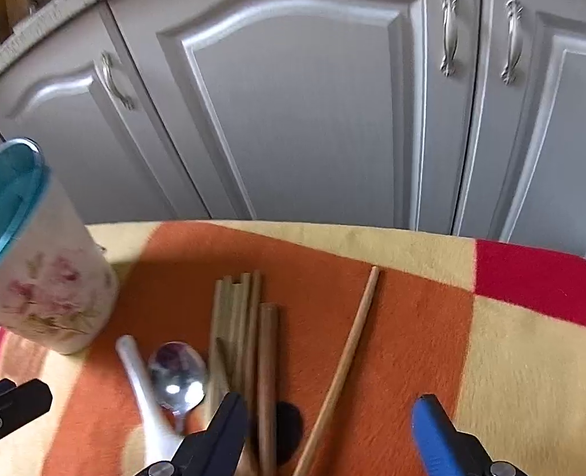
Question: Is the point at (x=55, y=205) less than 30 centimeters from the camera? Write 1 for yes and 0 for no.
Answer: 1

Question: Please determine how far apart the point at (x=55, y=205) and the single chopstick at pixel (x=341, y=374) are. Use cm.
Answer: 21 centimeters

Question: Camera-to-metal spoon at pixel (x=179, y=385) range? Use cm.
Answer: 18 centimeters

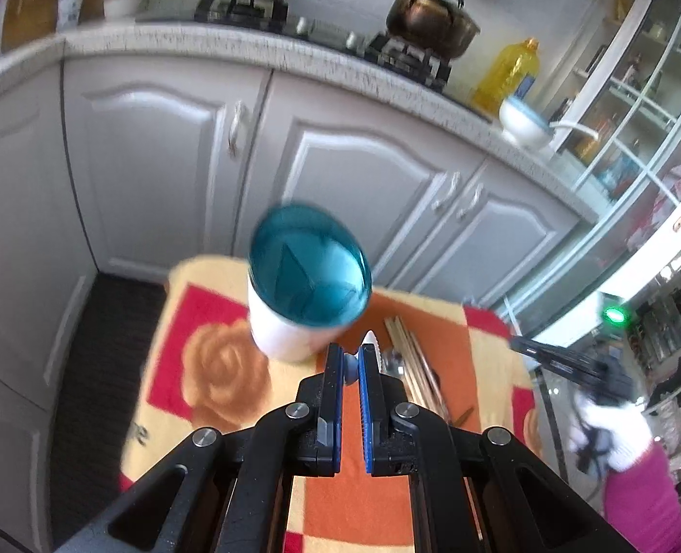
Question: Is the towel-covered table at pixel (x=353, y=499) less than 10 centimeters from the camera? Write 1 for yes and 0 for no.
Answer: 0

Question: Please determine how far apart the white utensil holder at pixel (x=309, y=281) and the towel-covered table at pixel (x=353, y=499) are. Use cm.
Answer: 24 centimeters

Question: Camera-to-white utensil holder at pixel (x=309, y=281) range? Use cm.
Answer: 32 centimeters

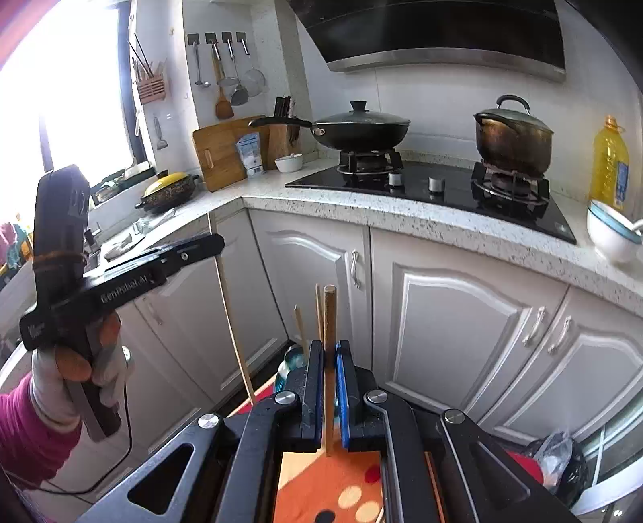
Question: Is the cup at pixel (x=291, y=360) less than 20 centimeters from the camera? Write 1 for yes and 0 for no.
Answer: 0

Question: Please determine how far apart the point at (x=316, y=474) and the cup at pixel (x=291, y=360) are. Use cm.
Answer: 20 centimeters

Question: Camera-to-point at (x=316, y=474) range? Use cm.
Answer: 31 centimeters

